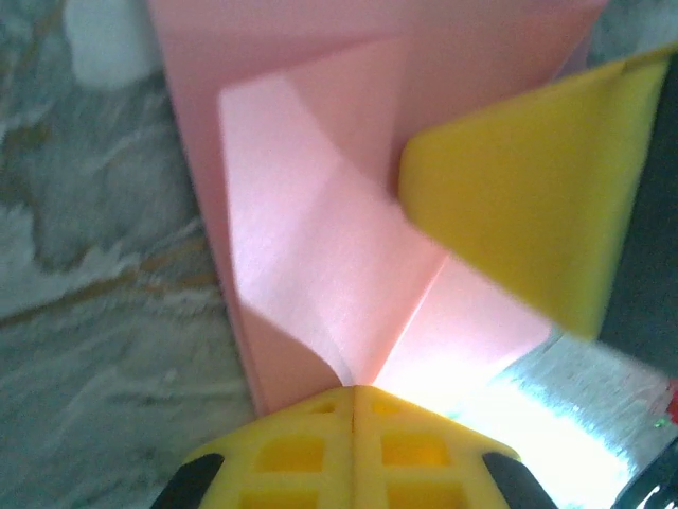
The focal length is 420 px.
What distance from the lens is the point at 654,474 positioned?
1.028 feet

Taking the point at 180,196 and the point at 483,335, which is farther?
the point at 483,335

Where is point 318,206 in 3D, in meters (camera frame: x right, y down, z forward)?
(-0.004, -0.008, 0.071)

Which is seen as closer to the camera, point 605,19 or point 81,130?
point 81,130

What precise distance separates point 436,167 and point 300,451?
5.3 cm

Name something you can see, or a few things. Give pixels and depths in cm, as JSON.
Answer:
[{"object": "sheet", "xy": [318, 213], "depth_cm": 7.1}]

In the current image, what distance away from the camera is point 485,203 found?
62mm

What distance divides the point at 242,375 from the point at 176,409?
1.2 centimetres

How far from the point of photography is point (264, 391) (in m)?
0.079

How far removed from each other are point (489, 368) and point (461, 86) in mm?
83

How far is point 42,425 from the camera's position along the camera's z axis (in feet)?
0.192

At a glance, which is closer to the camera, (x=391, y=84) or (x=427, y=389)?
(x=391, y=84)

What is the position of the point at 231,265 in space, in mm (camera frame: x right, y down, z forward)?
(-18, 2, 66)

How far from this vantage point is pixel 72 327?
0.185 feet

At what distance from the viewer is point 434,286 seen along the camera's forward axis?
95 mm

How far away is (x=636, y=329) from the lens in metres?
0.053

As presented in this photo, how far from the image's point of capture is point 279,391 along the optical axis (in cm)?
8.0

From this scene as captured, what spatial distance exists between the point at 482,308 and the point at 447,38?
2.61 inches
